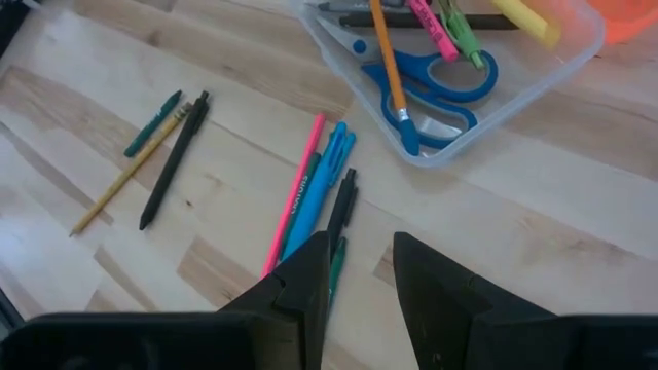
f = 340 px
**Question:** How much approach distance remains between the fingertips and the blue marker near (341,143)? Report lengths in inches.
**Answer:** ~6.1 in.

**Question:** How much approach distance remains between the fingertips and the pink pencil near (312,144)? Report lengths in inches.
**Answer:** ~6.6 in.

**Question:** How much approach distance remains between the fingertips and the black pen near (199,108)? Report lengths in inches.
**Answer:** ~9.0 in.

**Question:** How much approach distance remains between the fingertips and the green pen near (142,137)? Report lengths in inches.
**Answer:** ~9.5 in.

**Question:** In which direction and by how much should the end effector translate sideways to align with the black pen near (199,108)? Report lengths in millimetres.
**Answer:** Left 135 mm.

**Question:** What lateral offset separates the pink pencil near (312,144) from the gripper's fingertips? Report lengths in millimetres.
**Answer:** Left 25 mm.

